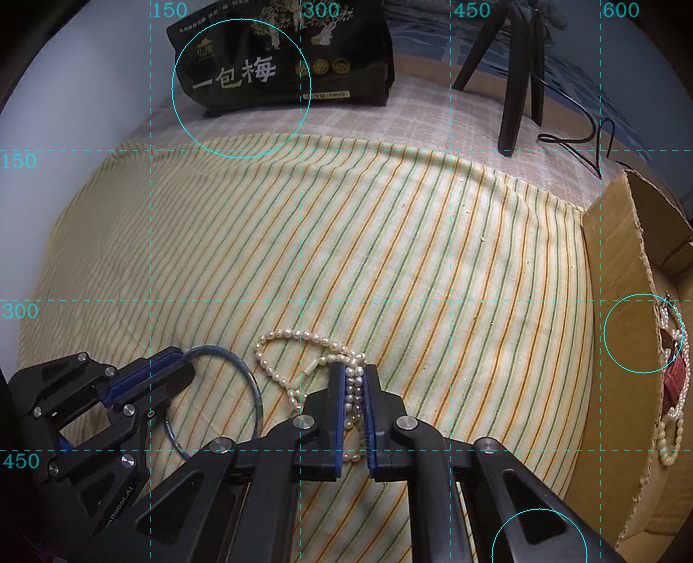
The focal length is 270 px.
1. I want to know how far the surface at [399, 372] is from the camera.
around 11.9 cm
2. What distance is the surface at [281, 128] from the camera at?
around 19.8 cm
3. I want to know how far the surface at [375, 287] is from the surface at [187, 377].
around 11.6 cm
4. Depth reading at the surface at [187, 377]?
around 12.6 cm
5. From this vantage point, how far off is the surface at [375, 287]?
around 13.5 cm
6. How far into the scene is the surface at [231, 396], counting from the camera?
around 12.2 cm
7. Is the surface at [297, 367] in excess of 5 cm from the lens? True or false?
true
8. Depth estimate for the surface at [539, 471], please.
around 8.9 cm
